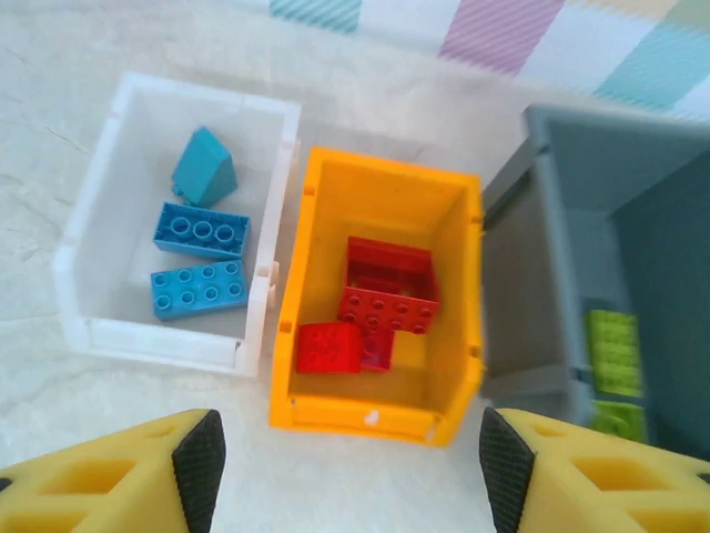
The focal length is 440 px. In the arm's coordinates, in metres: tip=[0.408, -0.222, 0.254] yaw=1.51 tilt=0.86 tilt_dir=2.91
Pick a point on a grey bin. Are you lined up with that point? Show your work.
Grey bin: pixel (533, 277)
Where the gripper would land if lowered straight down: (287, 441)
Gap right in the picture ≈ 0.140 m
Gap up in the picture ≈ 0.093 m
Picture right, in the arm's axes = (cos(yaw), sin(yaw)) = (cos(1.51), sin(1.51)) = (0.061, 0.998)
Picture up, in the arm's axes = (-sin(yaw), cos(yaw)) = (-0.998, 0.061)
Move = gap right × picture right + gap up × picture up = 0.140 × (0.061, 0.998) + 0.093 × (-0.998, 0.061) = (-0.084, 0.145) m
Target = tip + move = (0.408, -0.222) + (-0.084, 0.145) = (0.324, -0.077) m
Distance to move = √((-0.084)² + 0.145²) = 0.168 m
Lined up (within 0.02 m)? 0.168 ≥ 0.02, so no
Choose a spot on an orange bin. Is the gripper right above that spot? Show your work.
Orange bin: pixel (355, 418)
Where the gripper would land if lowered straight down: (287, 441)
Gap right in the picture ≈ 0.039 m
Gap up in the picture ≈ 0.013 m
Picture right, in the arm's axes = (cos(yaw), sin(yaw)) = (cos(1.51), sin(1.51)) = (0.061, 0.998)
Picture up, in the arm's axes = (-sin(yaw), cos(yaw)) = (-0.998, 0.061)
Move = gap right × picture right + gap up × picture up = 0.039 × (0.061, 0.998) + 0.013 × (-0.998, 0.061) = (-0.011, 0.040) m
Target = tip + move = (0.408, -0.222) + (-0.011, 0.040) = (0.397, -0.182) m
Distance to move = √((-0.011)² + 0.040²) = 0.041 m
Lined up (within 0.02 m)? 0.041 ≥ 0.02, so no
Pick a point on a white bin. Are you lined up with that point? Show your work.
White bin: pixel (100, 334)
Where the gripper would land if lowered straight down: (287, 441)
Gap right in the picture ≈ -0.119 m
Gap up in the picture ≈ 0.060 m
Picture right, in the arm's axes = (cos(yaw), sin(yaw)) = (cos(1.51), sin(1.51)) = (0.061, 0.998)
Picture up, in the arm's axes = (-sin(yaw), cos(yaw)) = (-0.998, 0.061)
Move = gap right × picture right + gap up × picture up = -0.119 × (0.061, 0.998) + 0.060 × (-0.998, 0.061) = (-0.067, -0.115) m
Target = tip + move = (0.408, -0.222) + (-0.067, -0.115) = (0.341, -0.337) m
Distance to move = √((-0.067)² + (-0.115)²) = 0.133 m
Lined up (within 0.02 m)? 0.133 ≥ 0.02, so no
